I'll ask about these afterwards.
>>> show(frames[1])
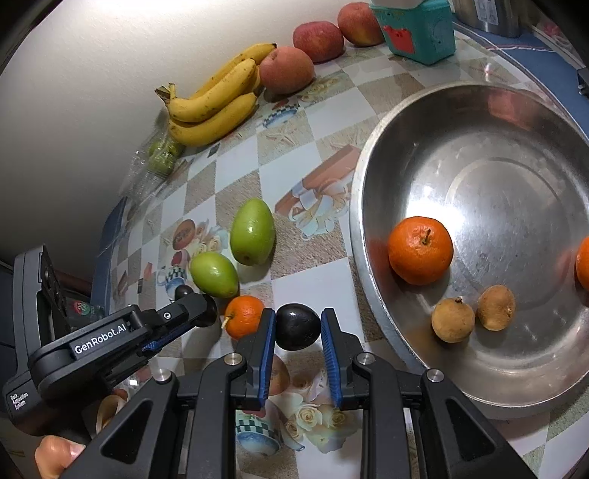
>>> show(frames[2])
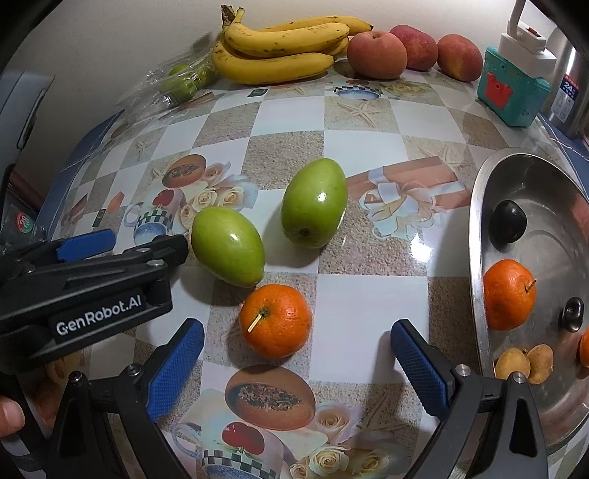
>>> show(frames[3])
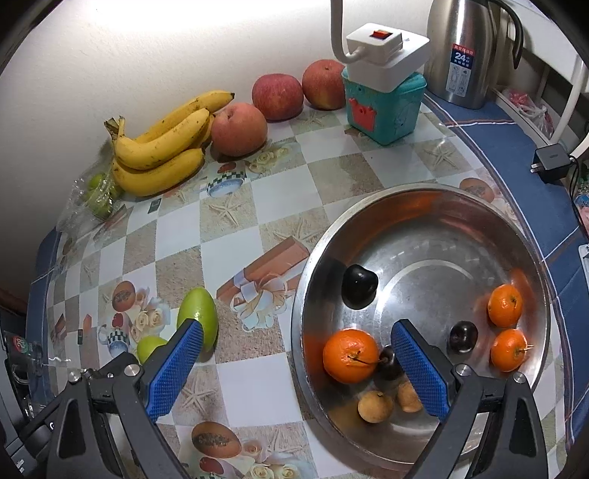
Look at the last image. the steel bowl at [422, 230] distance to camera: 19.0 centimeters
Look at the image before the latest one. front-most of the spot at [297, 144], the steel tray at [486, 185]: The steel tray at [486, 185]
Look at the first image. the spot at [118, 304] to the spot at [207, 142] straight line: 35.2 centimeters
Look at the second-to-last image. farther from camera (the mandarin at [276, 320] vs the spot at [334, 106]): The spot at [334, 106]
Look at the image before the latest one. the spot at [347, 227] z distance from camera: 14.3 centimeters
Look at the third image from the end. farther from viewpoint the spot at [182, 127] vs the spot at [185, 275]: The spot at [182, 127]
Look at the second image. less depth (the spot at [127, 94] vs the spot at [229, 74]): The spot at [229, 74]
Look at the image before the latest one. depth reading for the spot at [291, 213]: 11.9 centimeters
